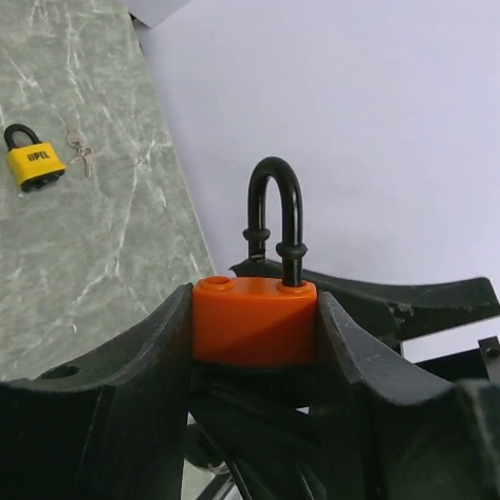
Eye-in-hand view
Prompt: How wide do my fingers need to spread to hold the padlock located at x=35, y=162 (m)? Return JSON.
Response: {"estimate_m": 0.05}

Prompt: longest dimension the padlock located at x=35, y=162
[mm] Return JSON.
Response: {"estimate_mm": 69}

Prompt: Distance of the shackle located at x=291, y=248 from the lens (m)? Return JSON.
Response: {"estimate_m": 0.13}

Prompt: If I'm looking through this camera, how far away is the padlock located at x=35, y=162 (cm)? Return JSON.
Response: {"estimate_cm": 43}

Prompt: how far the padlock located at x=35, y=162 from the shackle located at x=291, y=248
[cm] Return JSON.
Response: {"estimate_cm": 40}

